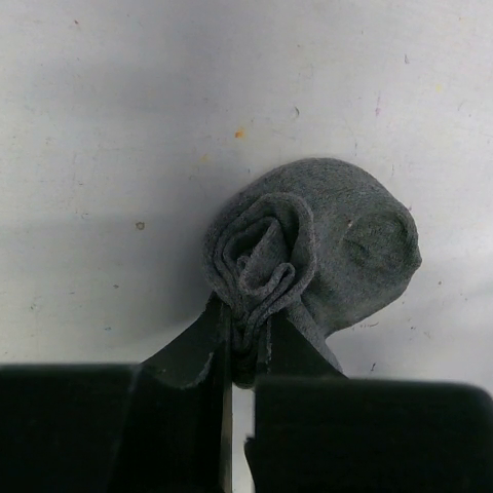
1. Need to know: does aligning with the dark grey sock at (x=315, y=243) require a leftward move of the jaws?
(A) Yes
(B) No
(B) No
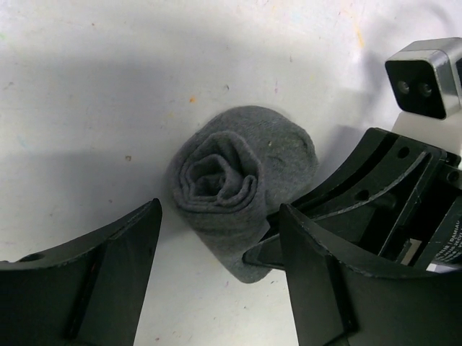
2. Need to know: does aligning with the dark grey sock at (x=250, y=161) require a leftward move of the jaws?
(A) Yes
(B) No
(B) No
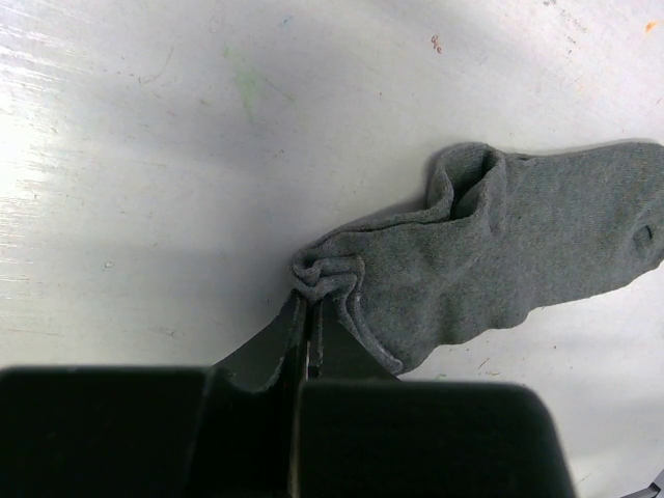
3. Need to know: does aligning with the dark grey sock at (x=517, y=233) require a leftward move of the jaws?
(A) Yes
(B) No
(B) No
